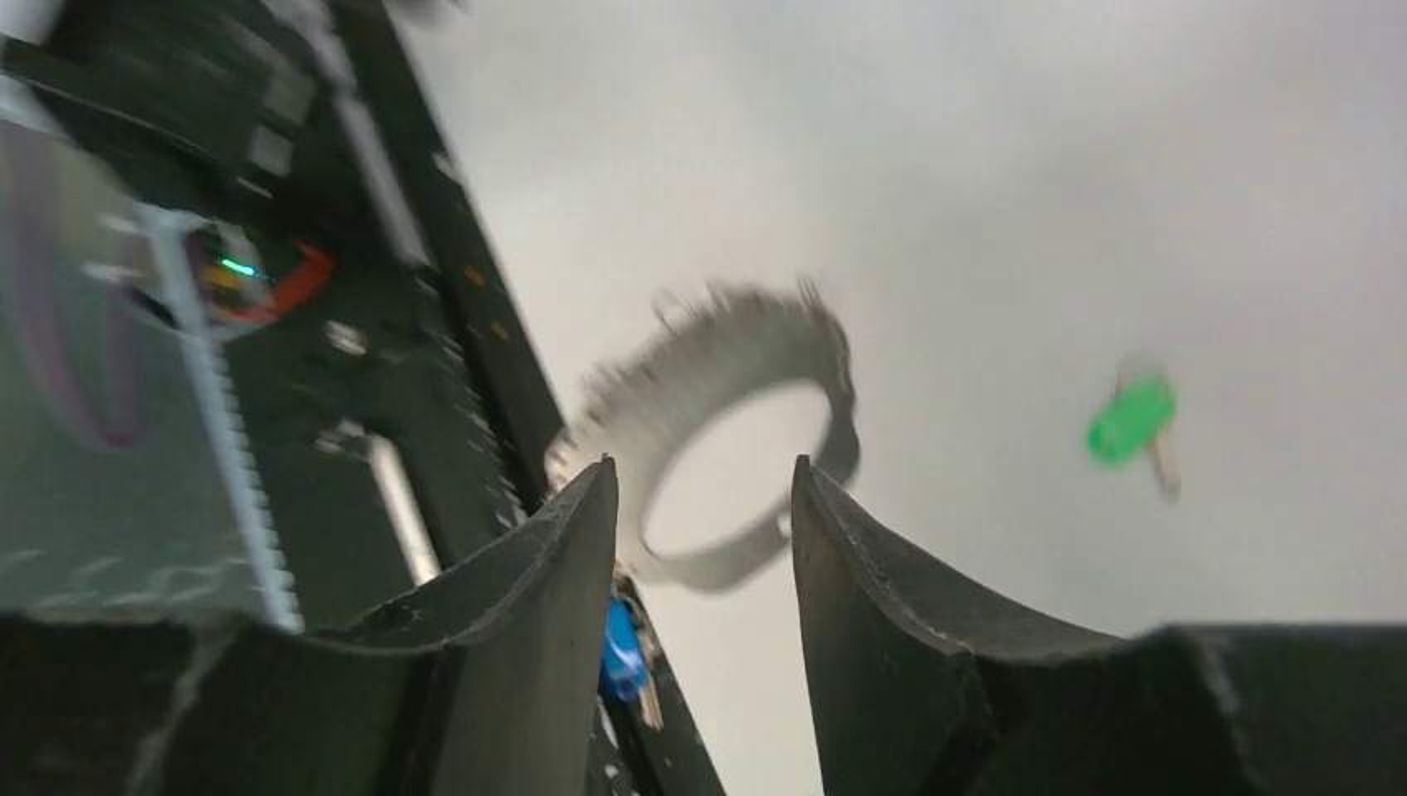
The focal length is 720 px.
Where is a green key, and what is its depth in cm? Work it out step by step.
Pixel: (1125, 427)
Edges: (1095, 460), (1166, 382)
Span in pixels = sqrt((1166 - 1095)**2 + (460 - 382)**2) = 105 px
True span ~ 5.1 cm
Distance from the camera = focal length * true span / span in pixels = 720 * 5.1 / 105 = 35.0 cm
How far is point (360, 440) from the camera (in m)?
0.356
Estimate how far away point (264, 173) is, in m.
0.295
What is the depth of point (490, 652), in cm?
6.2
